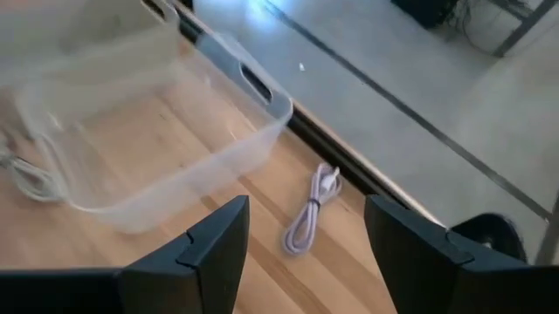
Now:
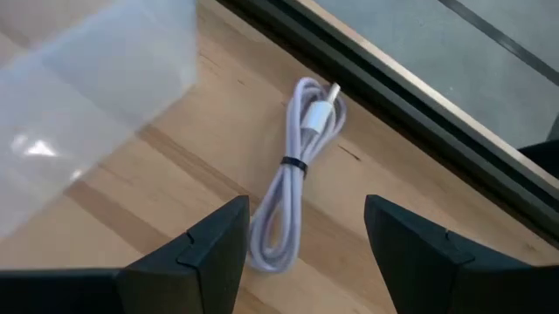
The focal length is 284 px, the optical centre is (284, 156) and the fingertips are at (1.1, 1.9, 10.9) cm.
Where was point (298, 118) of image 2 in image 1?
[318, 180]
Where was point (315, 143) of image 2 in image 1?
[325, 195]
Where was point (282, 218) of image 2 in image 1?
[304, 230]
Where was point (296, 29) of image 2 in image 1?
[319, 139]
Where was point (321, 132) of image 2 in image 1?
[329, 190]
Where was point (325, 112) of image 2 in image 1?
[331, 180]
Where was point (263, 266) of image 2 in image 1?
[294, 250]
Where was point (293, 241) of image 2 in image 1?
[310, 237]
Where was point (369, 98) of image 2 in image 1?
[353, 178]
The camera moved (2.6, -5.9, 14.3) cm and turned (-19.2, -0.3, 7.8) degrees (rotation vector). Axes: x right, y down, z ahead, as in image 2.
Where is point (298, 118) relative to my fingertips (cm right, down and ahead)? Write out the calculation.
Match in image 1: (318, 180)
Lens distortion: small
Without the rotation = (318, 180) rotated by (19.2, 0.3, -7.8) degrees = (317, 78)
Disparity in y = 78 - 118 = -40 px
Pixels from centre = 78 - 156 = -78 px
Depth = (focal length × move down - pixels from centre × move ahead) / disparity = (284 × (-5.9) - (-78) × 14.3) / (-40) = (-1675.6 - (-1115.4)) / (-40) = -560.2 / (-40) = 14.0 cm
Right of the camera = (x - centre x) × depth / focal length = (298 - 284) × 14.0 / 284 = 0.7 cm
Down from the camera = (y - centre y) × depth / focal length = (118 - 156) × 14.0 / 284 = -1.9 cm
From the fingertips = (right, down, depth) - fingertips = (0.7, -1.9, 14.0) - (1.1, 1.9, 10.9) = (-0.4, -3.8, 3.1) cm
Between the fingers? no
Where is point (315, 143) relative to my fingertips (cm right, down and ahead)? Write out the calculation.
Match in image 1: (325, 195)
Lens distortion: small
Without the rotation = (325, 195) rotated by (19.2, 0.3, -7.8) degrees = (326, 93)
Disparity in y = 93 - 143 = -50 px
Pixels from centre = 93 - 156 = -63 px
Depth = (focal length × move down - pixels from centre × move ahead) / disparity = (284 × (-5.9) - (-63) × 14.3) / (-50) = (-1675.6 - (-900.9)) / (-50) = -774.7 / (-50) = 15.5 cm
Right of the camera = (x - centre x) × depth / focal length = (315 - 284) × 15.5 / 284 = 1.7 cm
Down from the camera = (y - centre y) × depth / focal length = (143 - 156) × 15.5 / 284 = -0.7 cm
From the fingertips = (right, down, depth) - fingertips = (1.7, -0.7, 15.5) - (1.1, 1.9, 10.9) = (0.6, -2.6, 4.6) cm
Between the fingers? no
